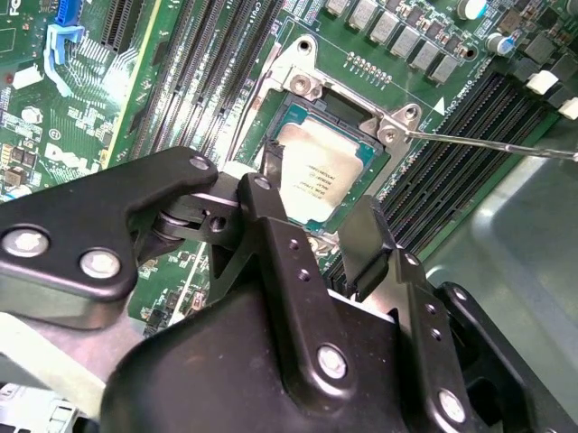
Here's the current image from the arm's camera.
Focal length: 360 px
Question: Give the pixel coordinates of the cpu. Write "NOT_FOUND" for anything that's not in the picture.
Answer: x=323, y=162

